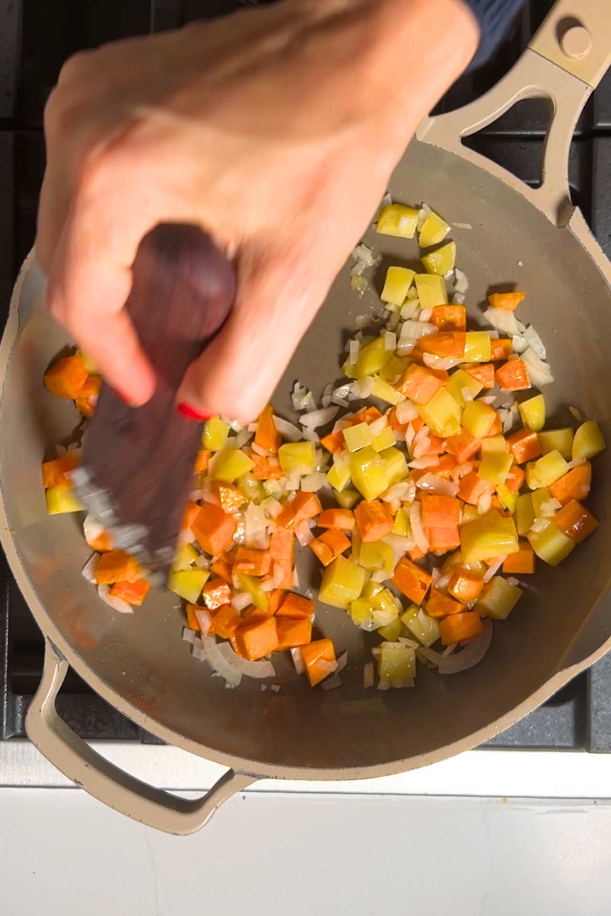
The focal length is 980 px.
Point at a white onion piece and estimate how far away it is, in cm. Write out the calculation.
Position in the image: (468, 652)
Opposite edges: (440, 673), (491, 631)
Span in the image = sqrt((491 - 440)^2 + (673 - 631)^2) = 66 px
Physical span: about 3.1 cm
Depth = focal length * physical span / span in the image = 980 * 3.1 / 66 = 46.0 cm
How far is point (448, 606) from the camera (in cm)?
46.0
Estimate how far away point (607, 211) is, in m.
0.45
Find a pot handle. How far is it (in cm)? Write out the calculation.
Position in the image: (112, 775)
Opposite edges: (29, 707), (203, 824)
Span in the image = sqrt((203 - 29)^2 + (824 - 707)^2) = 210 px
Physical span: about 8.5 cm
Depth = focal length * physical span / span in the image = 980 * 8.5 / 210 = 39.7 cm
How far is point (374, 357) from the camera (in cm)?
46.9
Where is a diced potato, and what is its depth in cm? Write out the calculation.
Position in the image: (488, 538)
Opposite edges: (461, 546), (515, 529)
Span in the image = sqrt((515 - 461)^2 + (546 - 529)^2) = 57 px
Physical span: about 2.6 cm
Depth = focal length * physical span / span in the image = 980 * 2.6 / 57 = 44.7 cm
